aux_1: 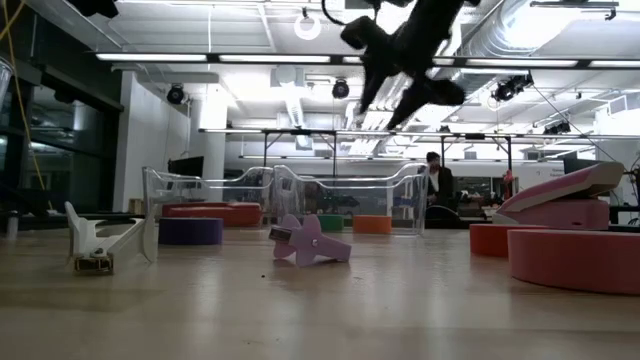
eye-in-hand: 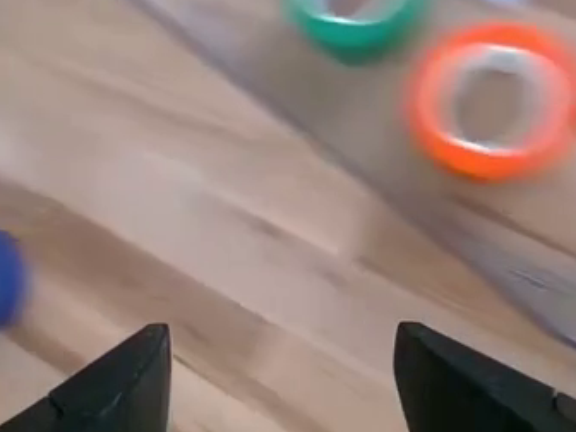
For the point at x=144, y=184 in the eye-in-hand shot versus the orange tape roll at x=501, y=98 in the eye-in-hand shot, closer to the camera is the orange tape roll at x=501, y=98 in the eye-in-hand shot.
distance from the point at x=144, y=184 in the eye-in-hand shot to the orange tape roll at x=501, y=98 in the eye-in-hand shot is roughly 17.8 centimetres
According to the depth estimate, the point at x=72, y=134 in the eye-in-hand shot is 31.0 centimetres from the camera.
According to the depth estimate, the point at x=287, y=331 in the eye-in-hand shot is 27.0 centimetres from the camera.
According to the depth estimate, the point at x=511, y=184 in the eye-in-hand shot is 25.0 centimetres from the camera.
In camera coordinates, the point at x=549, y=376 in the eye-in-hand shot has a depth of 24.1 centimetres.
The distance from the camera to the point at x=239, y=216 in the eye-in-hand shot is 28.1 centimetres.
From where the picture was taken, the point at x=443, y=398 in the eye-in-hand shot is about 8.7 centimetres away.
